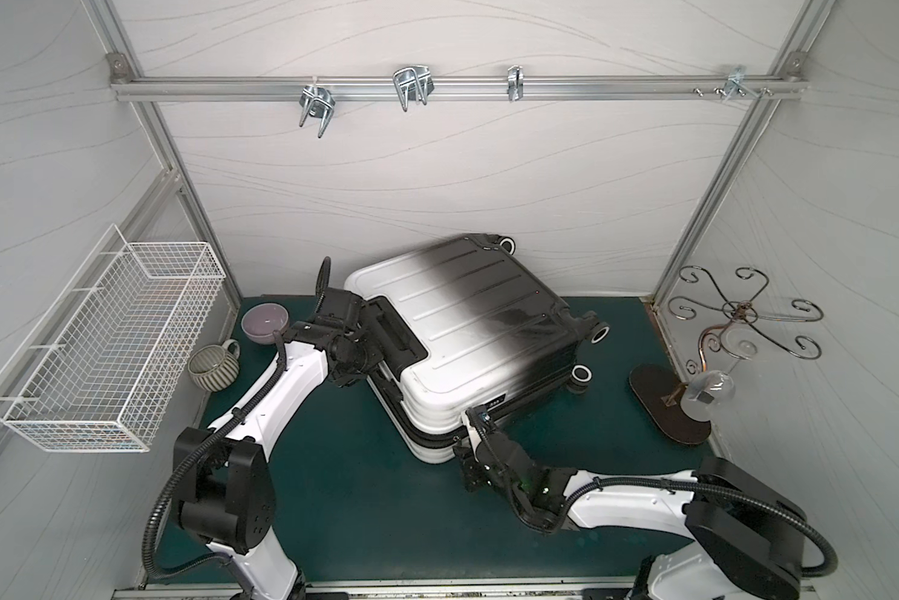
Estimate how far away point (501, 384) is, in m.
0.81
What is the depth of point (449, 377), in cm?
78.9
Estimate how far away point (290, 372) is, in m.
0.56
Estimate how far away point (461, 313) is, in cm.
89.7
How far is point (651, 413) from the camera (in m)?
1.00
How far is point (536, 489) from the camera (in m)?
0.68
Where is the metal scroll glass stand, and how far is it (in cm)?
(653, 389), 106.7 cm
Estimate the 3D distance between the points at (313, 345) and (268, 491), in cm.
20.2
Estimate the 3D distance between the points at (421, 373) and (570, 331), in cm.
31.1
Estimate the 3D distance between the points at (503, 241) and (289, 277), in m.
0.58
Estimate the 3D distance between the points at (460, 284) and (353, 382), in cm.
31.5
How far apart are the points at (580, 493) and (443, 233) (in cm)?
73.6
